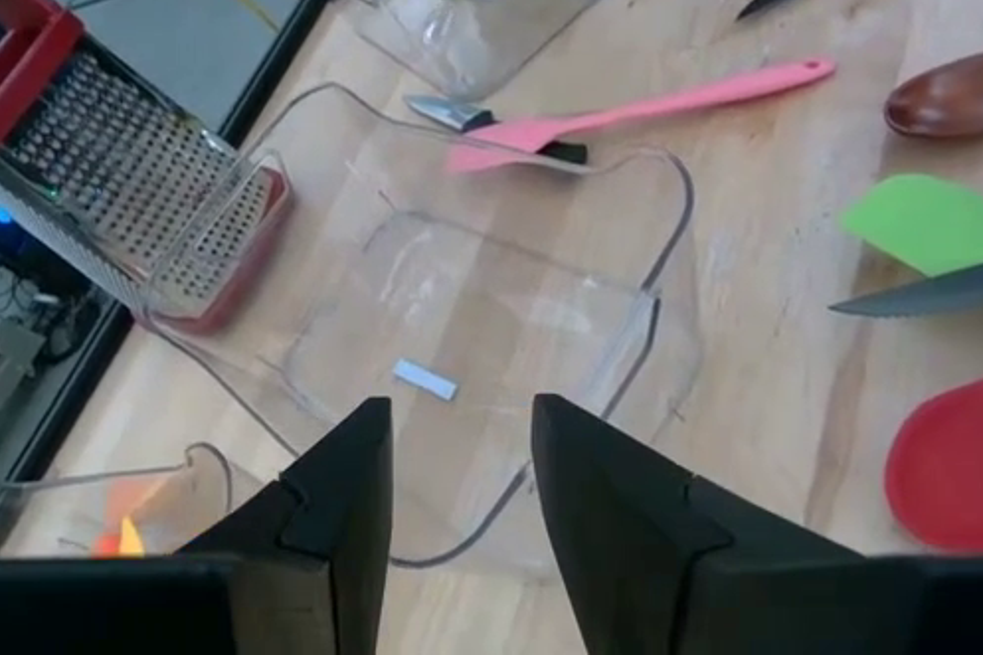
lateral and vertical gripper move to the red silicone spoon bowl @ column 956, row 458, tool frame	right: 17.5 cm, down: 6.4 cm
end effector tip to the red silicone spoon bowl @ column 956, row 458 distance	20.4 cm
